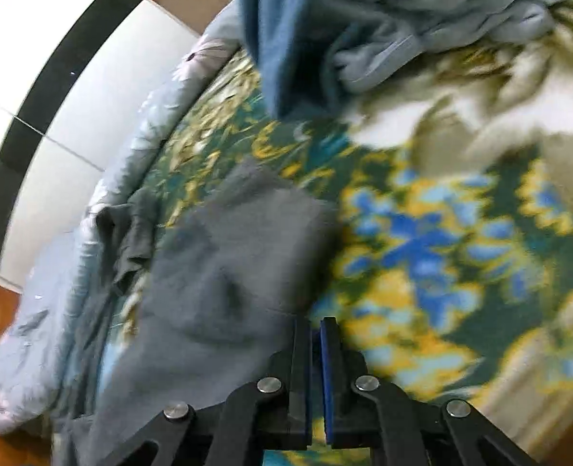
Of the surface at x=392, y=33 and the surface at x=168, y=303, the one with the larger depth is the surface at x=168, y=303.
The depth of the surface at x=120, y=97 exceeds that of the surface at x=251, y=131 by 119.6 centimetres.
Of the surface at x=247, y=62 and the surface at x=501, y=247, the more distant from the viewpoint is the surface at x=247, y=62.
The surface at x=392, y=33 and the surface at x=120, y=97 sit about 185.2 centimetres from each other.
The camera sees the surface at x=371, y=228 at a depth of 13.3 centimetres.
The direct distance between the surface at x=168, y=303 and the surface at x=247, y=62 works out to 43.5 centimetres.
